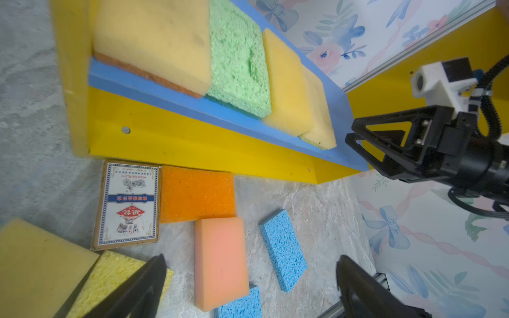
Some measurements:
(1) Counting pixel columns from the left edge, does the printed card box at [128, 202] come before the middle column?
Options: yes | no
Solution: yes
(2) To look directly at the printed card box at [128, 202], should a person facing the camera head-on turn right or left?
Options: right | left
Solution: right
